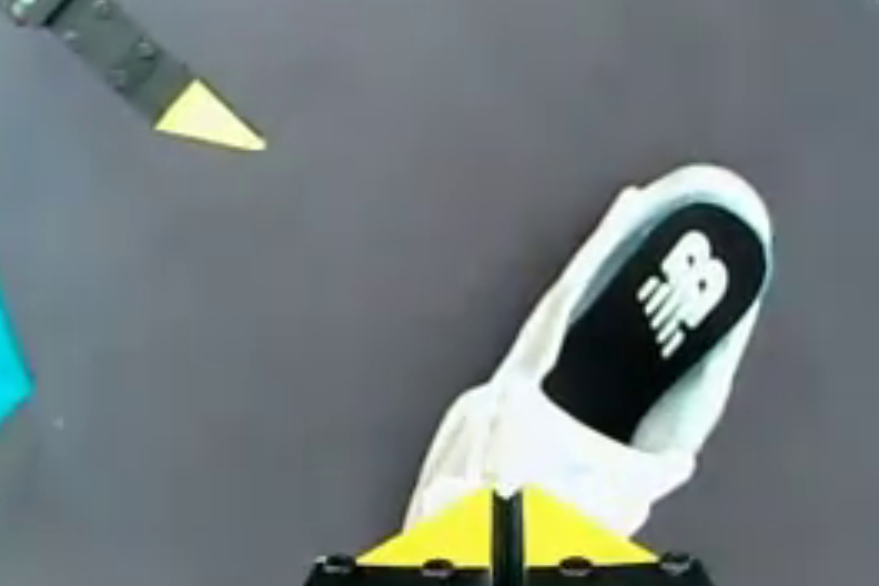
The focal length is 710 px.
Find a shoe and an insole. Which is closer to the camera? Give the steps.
Shoe: at (607, 394), depth ~ 34.0 cm
Insole: at (690, 284), depth ~ 30.5 cm
Depths: 30.5 < 34.0
Closer: insole
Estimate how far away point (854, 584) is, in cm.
34.6
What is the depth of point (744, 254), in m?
0.288
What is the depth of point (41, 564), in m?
0.366
